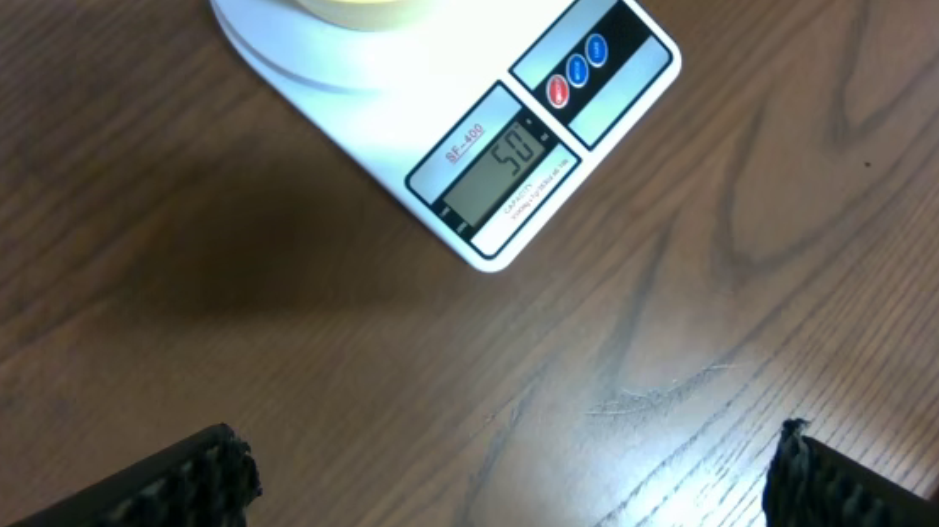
### Is the display at [504, 163] skinnier than 1.4 inches?
Yes.

### Against the scale at [478, 102], is the bowl at [387, 11] down or up in the picture?
up

### Compared to the display at [504, 163], which way vertically is the bowl at [387, 11] in the image, down or up?
up

